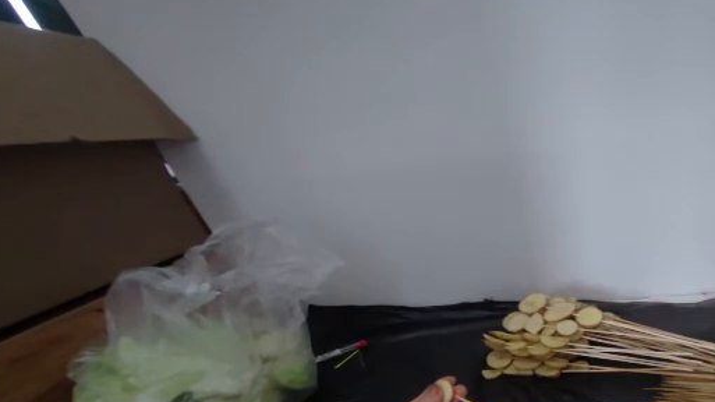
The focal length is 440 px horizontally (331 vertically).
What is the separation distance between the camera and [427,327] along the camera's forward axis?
2.167ft

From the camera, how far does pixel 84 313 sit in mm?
542

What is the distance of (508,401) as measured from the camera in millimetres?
392

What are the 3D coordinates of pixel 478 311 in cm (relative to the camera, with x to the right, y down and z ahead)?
(17.6, 22.0, 65.5)

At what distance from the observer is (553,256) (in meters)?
0.616

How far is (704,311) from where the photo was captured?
1.543 ft

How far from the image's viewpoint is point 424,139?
70.2 centimetres

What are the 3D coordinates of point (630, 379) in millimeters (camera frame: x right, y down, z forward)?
(280, 243, 369)

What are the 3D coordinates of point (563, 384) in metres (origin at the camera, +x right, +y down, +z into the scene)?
(0.211, 0.258, 0.398)

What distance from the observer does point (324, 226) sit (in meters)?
0.767

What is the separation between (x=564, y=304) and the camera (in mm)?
482

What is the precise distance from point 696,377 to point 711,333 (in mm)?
128

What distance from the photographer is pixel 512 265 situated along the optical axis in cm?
63.6
